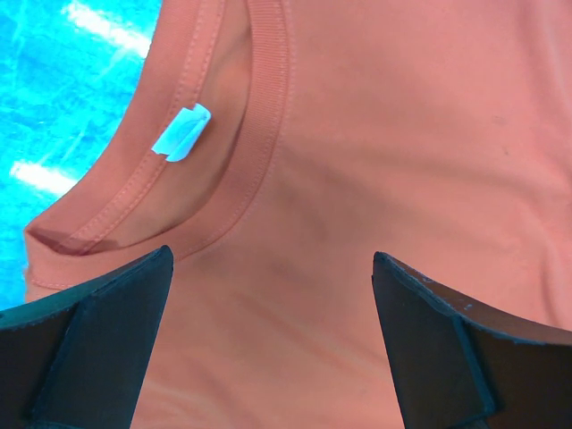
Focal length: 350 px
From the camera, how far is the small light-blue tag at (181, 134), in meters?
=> 0.168m
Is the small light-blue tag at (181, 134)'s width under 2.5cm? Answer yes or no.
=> yes
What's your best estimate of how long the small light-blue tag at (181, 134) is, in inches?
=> 1.2in
